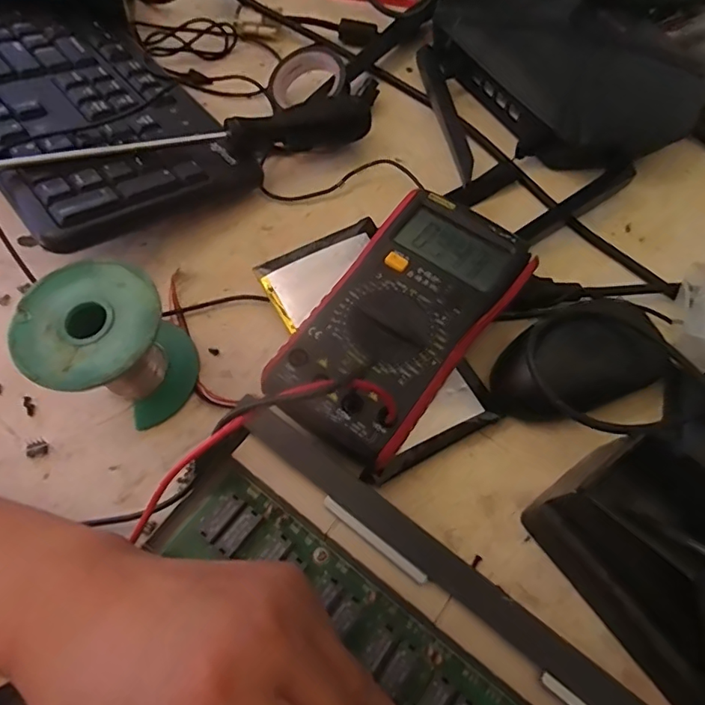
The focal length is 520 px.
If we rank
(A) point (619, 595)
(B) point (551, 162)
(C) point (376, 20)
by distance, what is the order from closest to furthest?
(A) point (619, 595) → (B) point (551, 162) → (C) point (376, 20)

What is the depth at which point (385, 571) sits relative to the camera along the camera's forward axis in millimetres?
229

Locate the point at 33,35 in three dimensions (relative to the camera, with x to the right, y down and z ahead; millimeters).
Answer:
(-233, -232, 378)

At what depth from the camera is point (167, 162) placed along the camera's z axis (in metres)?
0.331

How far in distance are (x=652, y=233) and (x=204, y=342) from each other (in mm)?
319

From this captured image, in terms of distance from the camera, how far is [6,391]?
0.963 ft

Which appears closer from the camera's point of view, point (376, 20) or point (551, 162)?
point (551, 162)

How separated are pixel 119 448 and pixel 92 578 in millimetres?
110

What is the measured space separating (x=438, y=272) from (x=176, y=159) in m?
0.186

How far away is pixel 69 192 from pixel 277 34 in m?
0.254

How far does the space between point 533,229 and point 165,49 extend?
336 mm

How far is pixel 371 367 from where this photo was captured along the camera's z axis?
0.266 m

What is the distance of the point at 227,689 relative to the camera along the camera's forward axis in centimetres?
13.7

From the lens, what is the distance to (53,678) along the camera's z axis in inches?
6.15

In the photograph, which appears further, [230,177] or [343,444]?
[230,177]

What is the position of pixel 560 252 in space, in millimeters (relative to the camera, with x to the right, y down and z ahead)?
(145, -70, 360)

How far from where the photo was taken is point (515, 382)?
0.972 ft

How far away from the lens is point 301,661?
15.5 cm

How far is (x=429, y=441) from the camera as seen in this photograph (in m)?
0.280

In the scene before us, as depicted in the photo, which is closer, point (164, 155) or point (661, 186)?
point (164, 155)

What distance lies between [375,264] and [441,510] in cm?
14.0

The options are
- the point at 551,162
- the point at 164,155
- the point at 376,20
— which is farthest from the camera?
the point at 376,20

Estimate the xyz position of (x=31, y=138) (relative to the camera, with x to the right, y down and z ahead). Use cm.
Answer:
(-19.9, -13.3, 32.0)
